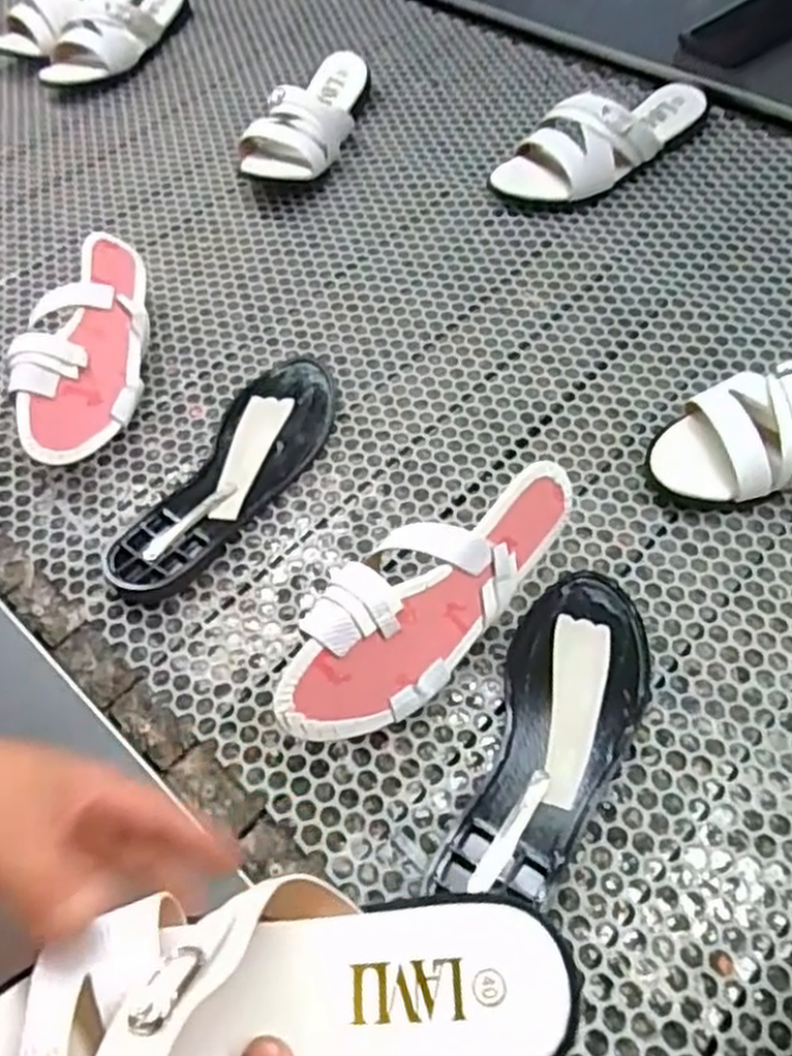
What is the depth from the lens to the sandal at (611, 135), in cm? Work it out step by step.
Edge pixels: (518, 199), (678, 82)
Actual span across the line of sight ≈ 19.7 cm
Apparent span = √((678 − 518)² + (199 − 82)²) = 198 px
Focal length ≈ 800 px
Distance = focal length × actual span / apparent span = 800 × 19.7 / 198 = 79.6 cm
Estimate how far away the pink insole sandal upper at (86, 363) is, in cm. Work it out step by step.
Edge pixels: (92, 233), (63, 465)
Actual span across the line of sight ≈ 19.7 cm
Apparent span = √((92 − 63)² + (465 − 233)²) = 234 px
Distance = focal length × actual span / apparent span = 800 × 19.7 / 234 = 67.4 cm
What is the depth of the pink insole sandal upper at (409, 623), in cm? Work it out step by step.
Edge pixels: (534, 463), (312, 741)
Actual span across the line of sight ≈ 23.3 cm
Apparent span = √((534 − 312)² + (741 − 463)²) = 356 px
Distance = focal length × actual span / apparent span = 800 × 23.3 / 356 = 52.4 cm
